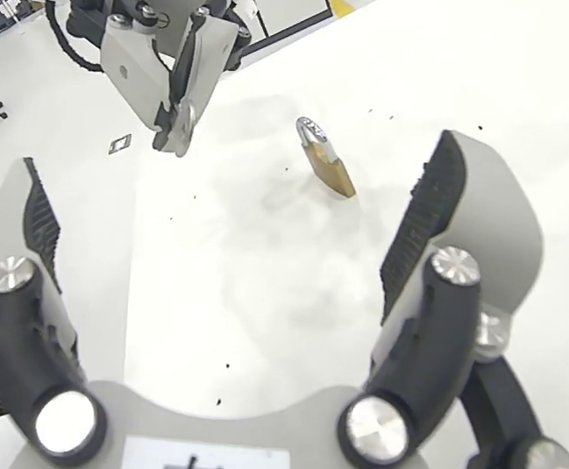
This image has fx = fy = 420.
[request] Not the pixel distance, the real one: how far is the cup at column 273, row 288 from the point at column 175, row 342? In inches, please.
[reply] I'd need a view that shows the cup, and this one doesn't.
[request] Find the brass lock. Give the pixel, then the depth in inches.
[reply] column 326, row 161, 11.7 in
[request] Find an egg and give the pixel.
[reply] I can't find the egg in this picture.
